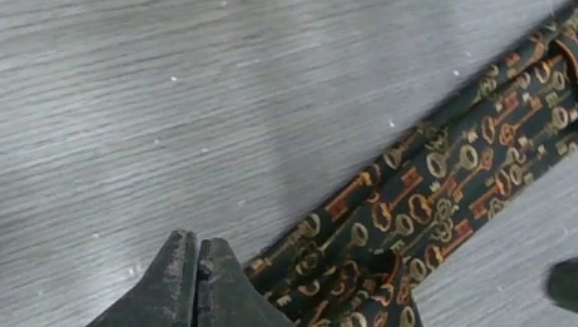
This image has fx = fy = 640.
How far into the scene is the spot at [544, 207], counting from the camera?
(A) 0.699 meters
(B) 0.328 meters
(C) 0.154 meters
(B)
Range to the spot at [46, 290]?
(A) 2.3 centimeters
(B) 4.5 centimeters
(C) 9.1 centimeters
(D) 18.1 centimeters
(D)
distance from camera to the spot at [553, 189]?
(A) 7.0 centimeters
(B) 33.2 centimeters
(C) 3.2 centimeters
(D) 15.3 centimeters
(B)
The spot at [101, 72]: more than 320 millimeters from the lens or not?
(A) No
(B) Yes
(A)
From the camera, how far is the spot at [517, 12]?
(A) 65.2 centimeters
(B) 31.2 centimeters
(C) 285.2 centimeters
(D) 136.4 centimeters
(B)
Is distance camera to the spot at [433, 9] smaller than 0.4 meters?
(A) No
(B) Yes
(B)
